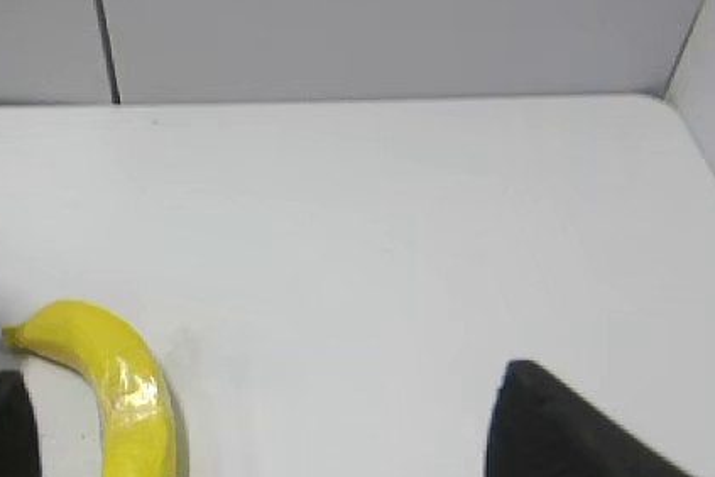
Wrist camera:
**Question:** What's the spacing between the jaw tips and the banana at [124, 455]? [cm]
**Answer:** Roughly 25.1 centimeters.

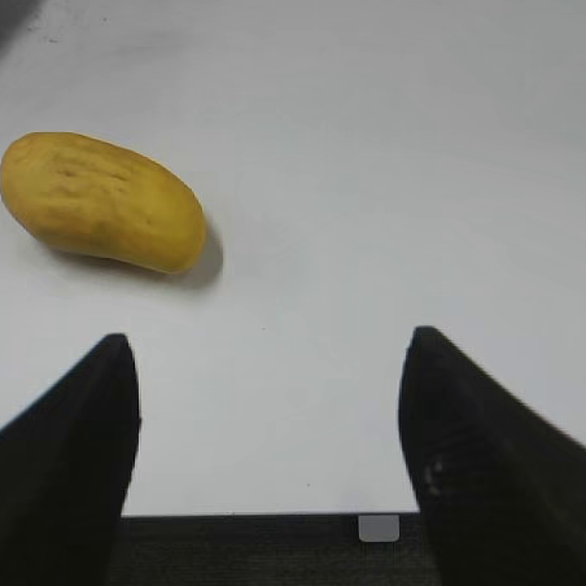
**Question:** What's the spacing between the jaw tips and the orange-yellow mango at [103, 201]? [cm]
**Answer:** Roughly 21.1 centimeters.

